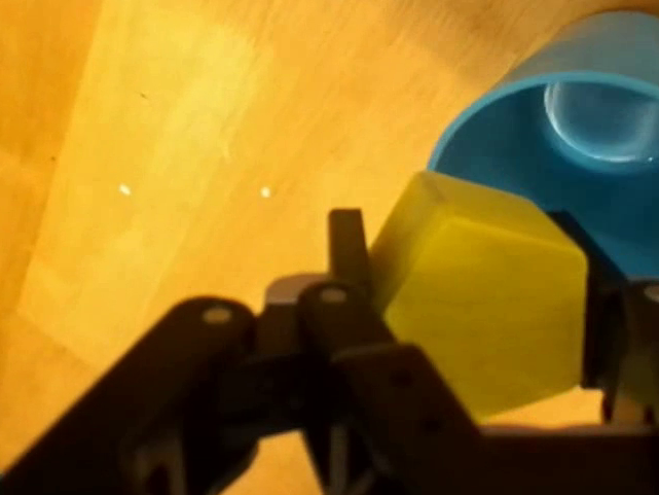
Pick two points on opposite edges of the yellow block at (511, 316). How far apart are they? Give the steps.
Real size: about 4.7 cm
Edges: (399, 199), (577, 385)
Size in the image = sqrt((577 - 399)^2 + (385 - 199)^2) = 257 px
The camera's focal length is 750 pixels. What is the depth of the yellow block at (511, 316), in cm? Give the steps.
Distance from the camera = focal length * real size / size in the image = 750 * 4.7 / 257 = 13.7 cm
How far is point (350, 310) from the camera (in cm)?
12.0
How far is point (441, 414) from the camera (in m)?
0.089
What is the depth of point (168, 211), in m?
0.378
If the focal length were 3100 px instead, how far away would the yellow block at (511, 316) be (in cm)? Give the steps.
Distance from the camera = focal length * real size / size in the image = 3100 * 4.7 / 257 = 56.7 cm
